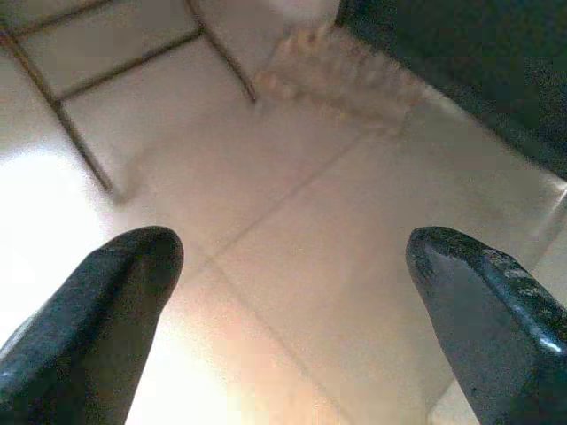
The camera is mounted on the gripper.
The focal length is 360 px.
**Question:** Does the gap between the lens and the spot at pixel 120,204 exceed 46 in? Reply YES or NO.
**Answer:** NO

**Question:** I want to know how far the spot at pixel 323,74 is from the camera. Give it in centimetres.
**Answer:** Estimated at 98.3 cm.

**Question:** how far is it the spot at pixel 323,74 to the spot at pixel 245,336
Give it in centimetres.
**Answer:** About 71.0 cm.

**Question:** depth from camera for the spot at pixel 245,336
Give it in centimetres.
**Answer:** I'd estimate 68.1 cm.

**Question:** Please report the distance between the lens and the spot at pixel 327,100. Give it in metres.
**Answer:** About 0.937 m.

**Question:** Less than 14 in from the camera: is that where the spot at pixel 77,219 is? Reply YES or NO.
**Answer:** NO

